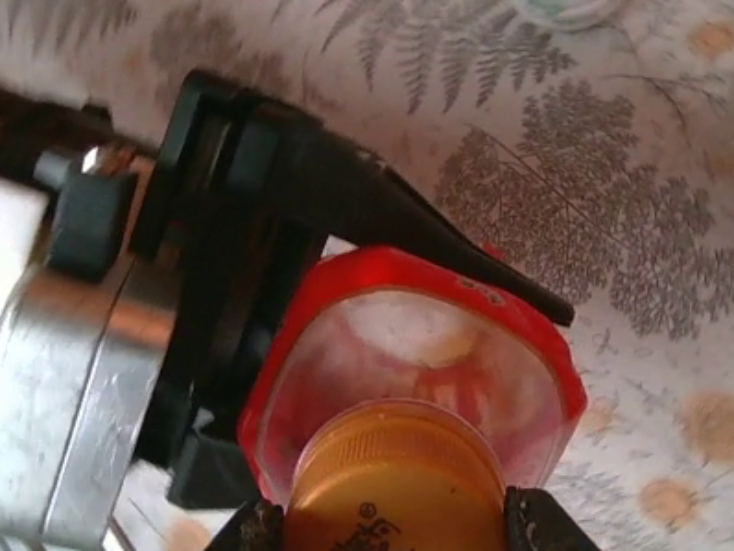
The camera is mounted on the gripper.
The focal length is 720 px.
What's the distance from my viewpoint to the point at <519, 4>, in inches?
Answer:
Around 14.6 in.
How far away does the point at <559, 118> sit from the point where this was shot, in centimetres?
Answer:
Around 36.4 cm.
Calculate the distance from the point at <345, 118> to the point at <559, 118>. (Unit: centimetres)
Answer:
Around 11.8 cm.
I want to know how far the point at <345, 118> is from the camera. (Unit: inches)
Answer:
Around 16.0 in.
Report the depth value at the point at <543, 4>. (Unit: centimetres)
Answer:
Around 35.3 cm.
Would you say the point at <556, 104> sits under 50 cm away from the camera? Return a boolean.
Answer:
True
